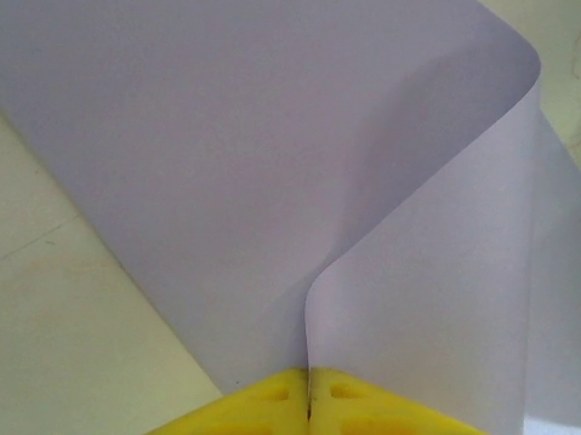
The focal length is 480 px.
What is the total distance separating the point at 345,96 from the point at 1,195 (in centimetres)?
7.0

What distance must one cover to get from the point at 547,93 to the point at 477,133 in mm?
24

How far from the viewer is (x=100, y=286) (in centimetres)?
8.9

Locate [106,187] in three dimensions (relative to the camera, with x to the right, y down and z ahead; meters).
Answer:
(-0.035, -0.006, 0.091)

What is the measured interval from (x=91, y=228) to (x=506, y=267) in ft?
0.297

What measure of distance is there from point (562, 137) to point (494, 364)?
0.192 feet

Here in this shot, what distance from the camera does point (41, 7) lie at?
0.091 meters

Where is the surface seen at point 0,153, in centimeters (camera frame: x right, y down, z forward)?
(-5.3, -1.2, 8.7)

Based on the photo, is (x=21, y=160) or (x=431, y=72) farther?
(x=431, y=72)

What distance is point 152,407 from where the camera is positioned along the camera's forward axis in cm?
9.0

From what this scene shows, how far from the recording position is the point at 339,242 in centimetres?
10.1

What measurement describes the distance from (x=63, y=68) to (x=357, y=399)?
80 millimetres

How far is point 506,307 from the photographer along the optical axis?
0.359 feet

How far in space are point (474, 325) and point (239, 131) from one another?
0.068 meters

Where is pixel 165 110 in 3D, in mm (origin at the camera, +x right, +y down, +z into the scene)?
(-25, -21, 95)

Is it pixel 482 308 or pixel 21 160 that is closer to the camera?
pixel 21 160

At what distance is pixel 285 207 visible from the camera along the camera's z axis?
0.324 feet

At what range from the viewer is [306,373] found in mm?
87

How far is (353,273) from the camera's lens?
10.1 cm

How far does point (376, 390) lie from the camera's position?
0.079 metres
